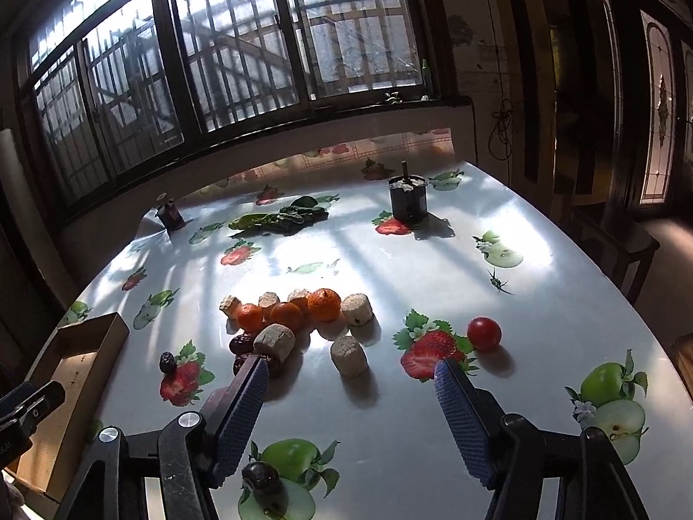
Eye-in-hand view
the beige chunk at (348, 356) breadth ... 2.6 cm
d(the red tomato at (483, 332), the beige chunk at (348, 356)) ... 11.5 cm
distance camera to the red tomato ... 23.2 cm
